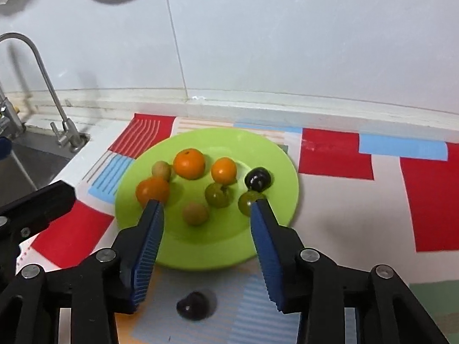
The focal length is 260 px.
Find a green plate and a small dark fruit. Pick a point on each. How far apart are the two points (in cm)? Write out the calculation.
Green plate: pixel (223, 243), depth ~ 24.3 cm
Small dark fruit: pixel (258, 179), depth ~ 28.2 cm
Offset across the image ~ 7.0 cm
Depth offset = 28.2 - 24.3 = 3.9 cm
Total distance = sqrt(offset across the image**2 + depth offset**2) = sqrt(7.0**2 + 3.9**2) = 8.0 cm
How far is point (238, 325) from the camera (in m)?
0.181
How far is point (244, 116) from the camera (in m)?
0.387
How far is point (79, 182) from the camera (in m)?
0.336
